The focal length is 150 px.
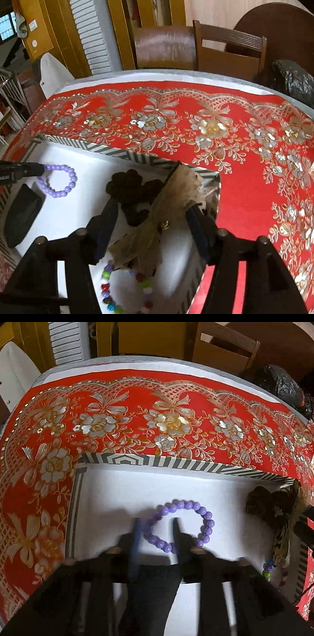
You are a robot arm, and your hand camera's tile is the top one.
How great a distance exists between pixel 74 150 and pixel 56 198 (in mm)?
86

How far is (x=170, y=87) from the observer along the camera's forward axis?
0.328m

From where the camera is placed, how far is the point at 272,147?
20.5 cm

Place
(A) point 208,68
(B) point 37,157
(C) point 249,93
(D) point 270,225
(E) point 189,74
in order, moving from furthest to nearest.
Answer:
(A) point 208,68 → (E) point 189,74 → (C) point 249,93 → (B) point 37,157 → (D) point 270,225

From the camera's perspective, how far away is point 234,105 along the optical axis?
276 mm

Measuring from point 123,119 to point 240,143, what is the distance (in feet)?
0.692

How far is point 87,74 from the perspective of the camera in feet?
3.013

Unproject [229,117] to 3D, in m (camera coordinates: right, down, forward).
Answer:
(0.138, -0.076, 0.252)

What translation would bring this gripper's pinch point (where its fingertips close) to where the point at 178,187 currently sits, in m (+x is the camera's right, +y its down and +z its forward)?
(0.024, -0.016, 0.004)

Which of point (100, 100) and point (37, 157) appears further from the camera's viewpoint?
point (100, 100)

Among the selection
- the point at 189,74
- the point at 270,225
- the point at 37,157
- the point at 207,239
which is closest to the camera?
the point at 207,239

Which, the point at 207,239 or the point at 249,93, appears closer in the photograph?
the point at 207,239

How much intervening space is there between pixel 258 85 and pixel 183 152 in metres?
0.370

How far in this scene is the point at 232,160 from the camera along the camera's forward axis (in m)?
0.197

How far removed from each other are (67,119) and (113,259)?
319mm

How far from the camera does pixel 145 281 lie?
110 mm

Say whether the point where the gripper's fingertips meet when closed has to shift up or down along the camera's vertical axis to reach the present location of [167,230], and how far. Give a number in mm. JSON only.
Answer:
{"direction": "down", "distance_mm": 37}

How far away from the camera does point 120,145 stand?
0.758 feet

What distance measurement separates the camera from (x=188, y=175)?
135 mm

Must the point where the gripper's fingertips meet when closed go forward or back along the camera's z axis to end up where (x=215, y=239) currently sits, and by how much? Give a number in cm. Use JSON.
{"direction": "back", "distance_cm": 5.7}

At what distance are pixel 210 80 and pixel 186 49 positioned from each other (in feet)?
1.516

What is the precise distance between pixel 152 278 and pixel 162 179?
0.118 m

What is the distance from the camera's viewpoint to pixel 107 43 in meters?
0.743

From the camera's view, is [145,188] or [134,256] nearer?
[134,256]

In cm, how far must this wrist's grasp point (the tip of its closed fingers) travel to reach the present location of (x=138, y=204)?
4.1

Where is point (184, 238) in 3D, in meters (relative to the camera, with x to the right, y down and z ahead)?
(0.031, 0.088, 0.141)

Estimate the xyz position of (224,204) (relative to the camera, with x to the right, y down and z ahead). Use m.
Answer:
(0.084, 0.058, 0.161)
